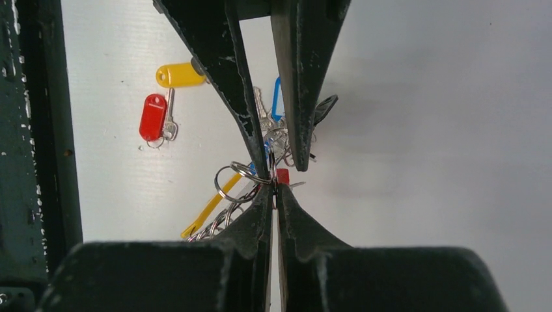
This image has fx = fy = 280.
For the slowest grab of the yellow-tagged key located at x=177, y=75, should the gripper parked at the left or right edge of the picture be used? Return JSON.
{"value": "right"}

Suppose the image is cut down the middle and the two halves trade places. Would the red tag located at x=154, y=112 then sit in the left-hand half? Return JSON.
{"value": "no"}

